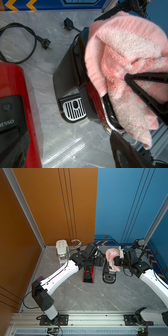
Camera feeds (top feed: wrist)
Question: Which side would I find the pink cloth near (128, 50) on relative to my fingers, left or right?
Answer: Right!

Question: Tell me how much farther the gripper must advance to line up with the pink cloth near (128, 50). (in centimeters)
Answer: Around 6 cm to go.

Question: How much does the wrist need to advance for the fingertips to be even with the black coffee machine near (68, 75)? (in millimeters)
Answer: 157 mm from the fingertips.

